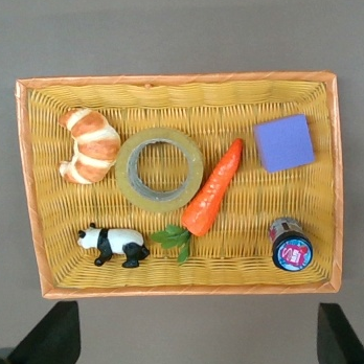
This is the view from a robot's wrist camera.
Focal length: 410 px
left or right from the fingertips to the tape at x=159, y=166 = left
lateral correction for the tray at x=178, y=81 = left
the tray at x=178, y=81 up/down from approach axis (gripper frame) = 0.146 metres up
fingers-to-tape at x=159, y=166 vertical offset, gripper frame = 0.036 metres up
